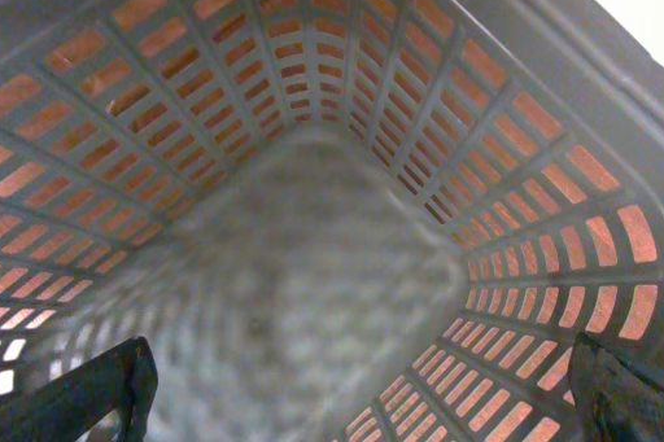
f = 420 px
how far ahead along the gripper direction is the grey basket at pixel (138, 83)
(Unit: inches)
6.5
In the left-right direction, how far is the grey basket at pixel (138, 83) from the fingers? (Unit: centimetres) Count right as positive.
-12.4
